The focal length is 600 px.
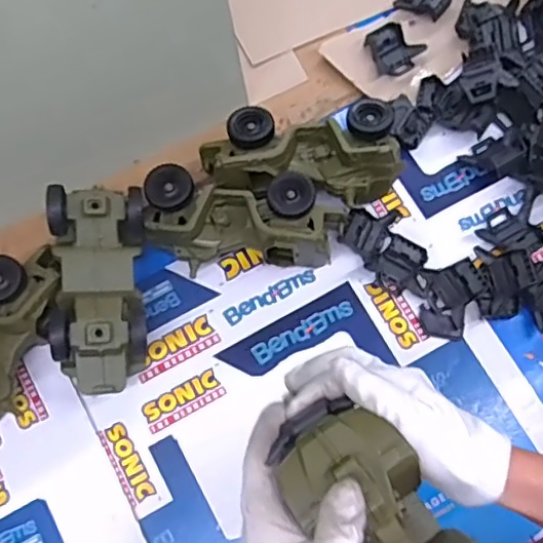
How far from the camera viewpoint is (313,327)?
0.594 m

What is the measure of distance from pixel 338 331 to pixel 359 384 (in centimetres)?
23.0

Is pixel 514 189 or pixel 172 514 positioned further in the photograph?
pixel 514 189

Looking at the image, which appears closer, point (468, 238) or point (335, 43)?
point (468, 238)

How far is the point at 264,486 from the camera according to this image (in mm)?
361

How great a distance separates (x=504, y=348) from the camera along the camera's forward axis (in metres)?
0.568

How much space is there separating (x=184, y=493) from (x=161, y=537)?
0.140ft

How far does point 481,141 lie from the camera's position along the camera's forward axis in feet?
2.088

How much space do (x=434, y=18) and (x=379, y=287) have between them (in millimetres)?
318

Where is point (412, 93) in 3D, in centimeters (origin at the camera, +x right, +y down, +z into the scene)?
(15.2, -19.0, 66.0)

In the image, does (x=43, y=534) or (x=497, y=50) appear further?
(x=497, y=50)

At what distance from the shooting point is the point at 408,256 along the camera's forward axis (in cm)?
58.9

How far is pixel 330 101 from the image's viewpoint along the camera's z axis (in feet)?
2.168

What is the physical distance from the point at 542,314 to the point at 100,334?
0.409 meters

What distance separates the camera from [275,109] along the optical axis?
0.675 meters

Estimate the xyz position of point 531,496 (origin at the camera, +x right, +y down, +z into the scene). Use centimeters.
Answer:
(15.8, 13.7, 34.9)

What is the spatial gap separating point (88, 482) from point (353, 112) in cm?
42.5

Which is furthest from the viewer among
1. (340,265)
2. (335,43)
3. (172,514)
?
(335,43)

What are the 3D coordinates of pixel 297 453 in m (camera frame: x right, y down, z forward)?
(0.016, 0.109, 0.356)

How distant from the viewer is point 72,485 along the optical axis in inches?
22.24

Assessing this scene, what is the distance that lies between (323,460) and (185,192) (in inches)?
12.21

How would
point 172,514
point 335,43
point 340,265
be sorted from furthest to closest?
point 335,43, point 340,265, point 172,514

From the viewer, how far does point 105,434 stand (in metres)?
0.574
